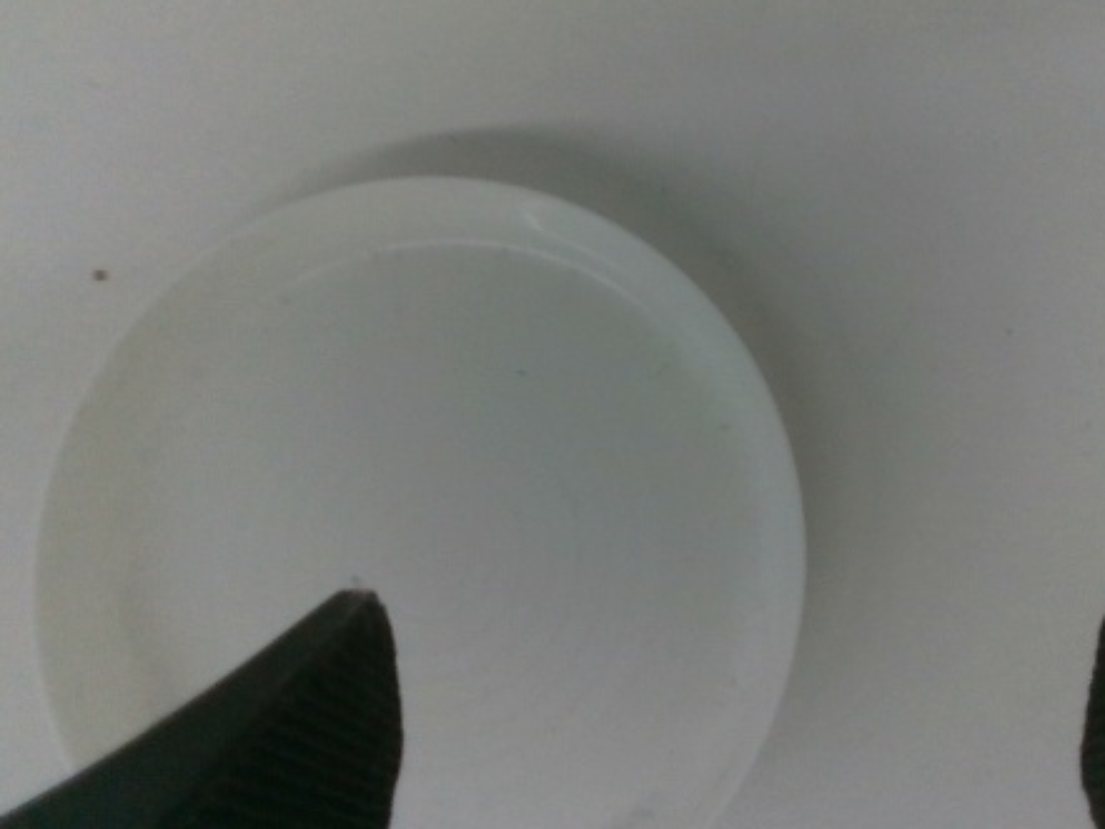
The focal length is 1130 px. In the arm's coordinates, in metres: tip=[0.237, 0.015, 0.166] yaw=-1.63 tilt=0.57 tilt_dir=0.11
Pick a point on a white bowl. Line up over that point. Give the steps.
White bowl: at (419, 492)
Spot straight below the gripper: (782, 639)
Gap right in the image ~ -0.091 m
Gap up in the image ~ 0.036 m
Image right, in the arm's axes = (cos(yaw), sin(yaw)) = (cos(-1.63), sin(-1.63)) = (-0.059, -0.998)
Image up, in the arm's axes = (-sin(yaw), cos(yaw)) = (0.998, -0.059)
Move = gap right * image right + gap up * image up = -0.091 * (-0.059, -0.998) + 0.036 * (0.998, -0.059) = (0.041, 0.089) m
Target = tip + move = (0.237, 0.015) + (0.041, 0.089) = (0.278, 0.104) m
Length of the move = sqrt(0.041**2 + 0.089**2) = 0.098 m
Lined up before moving (within 0.02 m)? 0.098 >= 0.02, so no
